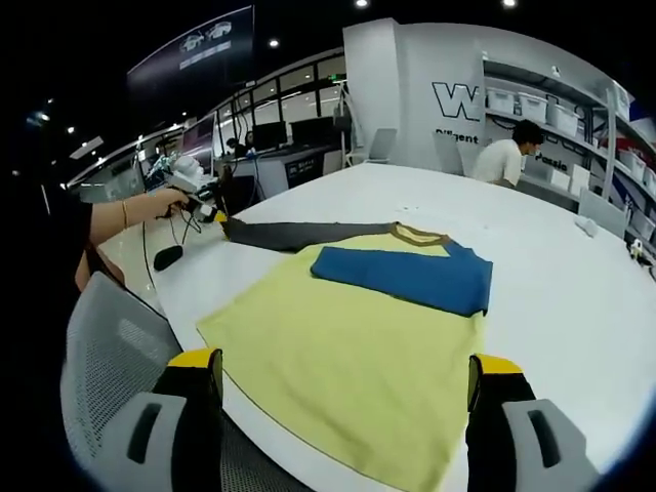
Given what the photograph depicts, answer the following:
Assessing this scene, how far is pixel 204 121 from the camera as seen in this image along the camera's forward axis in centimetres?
54.7

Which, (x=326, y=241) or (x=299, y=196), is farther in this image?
(x=299, y=196)

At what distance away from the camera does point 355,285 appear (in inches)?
12.87

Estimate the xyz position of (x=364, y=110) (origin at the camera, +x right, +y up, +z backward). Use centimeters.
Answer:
(29.9, 175.5, -215.0)

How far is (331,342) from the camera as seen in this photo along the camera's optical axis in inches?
9.68

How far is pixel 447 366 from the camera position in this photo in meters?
0.20

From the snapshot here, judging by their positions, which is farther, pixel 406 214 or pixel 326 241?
pixel 406 214

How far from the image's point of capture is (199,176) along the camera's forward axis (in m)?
0.37

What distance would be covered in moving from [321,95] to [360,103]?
141.5 cm

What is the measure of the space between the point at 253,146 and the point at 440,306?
2.91 meters

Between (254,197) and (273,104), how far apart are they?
108.71 inches

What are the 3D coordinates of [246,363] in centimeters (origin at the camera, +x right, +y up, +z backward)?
(-11.3, -13.1, -22.3)

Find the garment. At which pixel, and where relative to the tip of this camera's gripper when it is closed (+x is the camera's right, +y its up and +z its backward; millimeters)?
(338,359), offset (-12, -61, -99)

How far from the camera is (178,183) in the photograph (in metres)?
0.33

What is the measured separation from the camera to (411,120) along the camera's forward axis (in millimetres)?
2179

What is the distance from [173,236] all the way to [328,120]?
2872 mm

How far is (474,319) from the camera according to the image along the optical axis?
0.24 metres

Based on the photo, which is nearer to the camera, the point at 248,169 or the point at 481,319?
the point at 481,319
